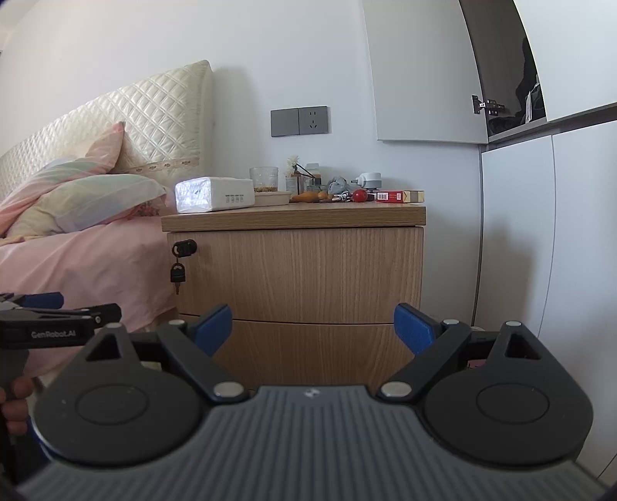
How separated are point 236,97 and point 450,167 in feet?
2.24

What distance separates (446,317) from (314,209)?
0.69 meters

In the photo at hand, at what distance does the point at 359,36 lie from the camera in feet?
2.36

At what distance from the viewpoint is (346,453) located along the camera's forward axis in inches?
1.52

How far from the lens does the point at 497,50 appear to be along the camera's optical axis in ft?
2.06

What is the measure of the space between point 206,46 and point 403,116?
700mm

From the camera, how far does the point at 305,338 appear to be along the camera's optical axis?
1.345 ft

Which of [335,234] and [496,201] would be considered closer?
[335,234]

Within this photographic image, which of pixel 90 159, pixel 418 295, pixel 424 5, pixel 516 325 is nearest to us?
pixel 516 325

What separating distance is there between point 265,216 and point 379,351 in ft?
0.84

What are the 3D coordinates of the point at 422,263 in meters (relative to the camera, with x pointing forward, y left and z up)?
(0.368, -0.147, -0.032)

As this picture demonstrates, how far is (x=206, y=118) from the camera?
75.0 cm

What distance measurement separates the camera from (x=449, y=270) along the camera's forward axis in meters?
0.80

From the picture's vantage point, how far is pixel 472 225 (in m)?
0.77

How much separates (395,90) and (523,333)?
2.655 ft

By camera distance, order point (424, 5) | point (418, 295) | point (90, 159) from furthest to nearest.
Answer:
point (424, 5) > point (90, 159) > point (418, 295)

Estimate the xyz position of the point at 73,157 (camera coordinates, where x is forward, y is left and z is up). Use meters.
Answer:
(0.662, 0.787, 0.268)

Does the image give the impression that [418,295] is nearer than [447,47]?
Yes

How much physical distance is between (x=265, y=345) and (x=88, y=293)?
0.29 m

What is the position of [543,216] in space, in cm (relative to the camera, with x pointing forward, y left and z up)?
(44.5, -47.1, 4.7)

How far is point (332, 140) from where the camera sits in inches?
30.95

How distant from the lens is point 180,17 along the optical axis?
753 millimetres
